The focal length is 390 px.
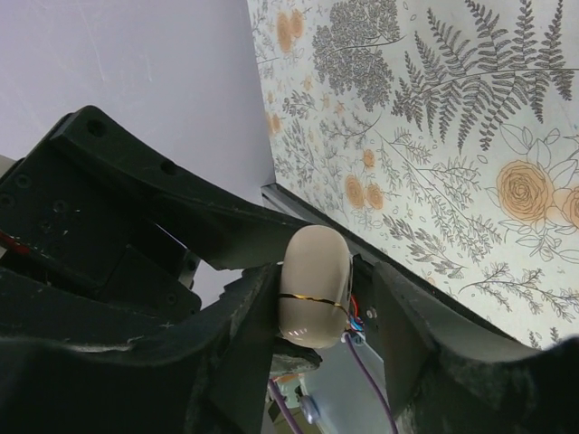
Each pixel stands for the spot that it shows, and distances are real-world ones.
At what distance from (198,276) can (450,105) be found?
0.614 meters

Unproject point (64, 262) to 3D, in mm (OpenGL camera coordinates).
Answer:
(-86, -18, -158)

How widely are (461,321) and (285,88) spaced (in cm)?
48.7

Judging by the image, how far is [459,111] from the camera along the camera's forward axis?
0.856 ft

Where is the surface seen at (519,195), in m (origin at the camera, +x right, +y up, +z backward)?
(0.146, 0.014, -0.234)

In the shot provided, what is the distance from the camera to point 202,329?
0.278 ft

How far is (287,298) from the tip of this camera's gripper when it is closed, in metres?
0.024

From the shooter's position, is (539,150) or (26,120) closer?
(539,150)

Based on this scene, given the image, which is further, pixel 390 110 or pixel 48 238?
pixel 390 110

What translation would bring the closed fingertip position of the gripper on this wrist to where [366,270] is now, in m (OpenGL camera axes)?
(0.076, -0.043, -0.301)

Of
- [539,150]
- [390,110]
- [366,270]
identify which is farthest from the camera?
[366,270]

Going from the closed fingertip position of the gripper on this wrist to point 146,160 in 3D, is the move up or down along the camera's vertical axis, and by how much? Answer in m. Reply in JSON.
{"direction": "up", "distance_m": 0.044}

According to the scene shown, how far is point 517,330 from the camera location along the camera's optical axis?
0.867ft

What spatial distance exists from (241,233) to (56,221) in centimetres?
7.1

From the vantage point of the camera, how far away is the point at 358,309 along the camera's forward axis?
0.485 m

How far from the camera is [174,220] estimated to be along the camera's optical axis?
18.0 centimetres

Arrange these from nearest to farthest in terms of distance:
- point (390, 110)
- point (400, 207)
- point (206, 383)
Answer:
point (206, 383)
point (390, 110)
point (400, 207)

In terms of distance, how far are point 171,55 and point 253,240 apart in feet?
1.815

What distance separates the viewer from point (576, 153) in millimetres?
193

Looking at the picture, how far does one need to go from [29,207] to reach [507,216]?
25.7cm

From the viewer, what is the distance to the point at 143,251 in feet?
0.632

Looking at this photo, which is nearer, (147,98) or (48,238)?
(48,238)

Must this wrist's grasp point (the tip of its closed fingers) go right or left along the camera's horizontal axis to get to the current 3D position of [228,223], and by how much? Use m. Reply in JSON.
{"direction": "left", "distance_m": 0.041}

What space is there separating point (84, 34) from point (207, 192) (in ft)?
1.781

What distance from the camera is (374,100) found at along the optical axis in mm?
349

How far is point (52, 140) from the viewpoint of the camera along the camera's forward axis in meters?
0.161

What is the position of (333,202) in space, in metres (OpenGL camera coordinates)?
(0.056, 0.018, -0.492)
